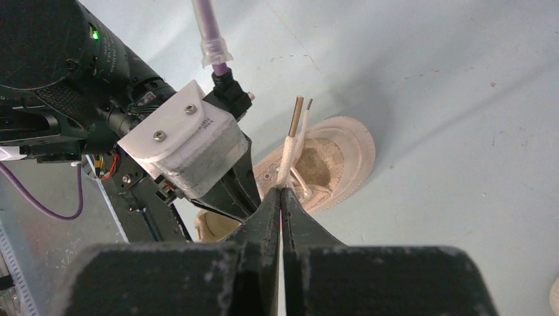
The spot at x=95, y=49 is at a depth of 15.5 centimetres.
Depth-wise, the spot at x=530, y=297 exceeds the spot at x=200, y=134 by 16.6 centimetres.
The spot at x=95, y=49 and the spot at x=545, y=276 sit about 44.3 centimetres from each other.
The z-distance from the camera to the spot at x=425, y=274 is 3.2 centimetres.
The estimated depth of the spot at x=545, y=276 from the camera is 29.4 centimetres.
The distance from the camera to the spot at x=449, y=296 is 3.0 centimetres.
From the lens, the spot at x=486, y=118 is about 30.4 centimetres away.
Straight-line distance, the spot at x=200, y=134 to the spot at x=449, y=296: 12.1 centimetres.
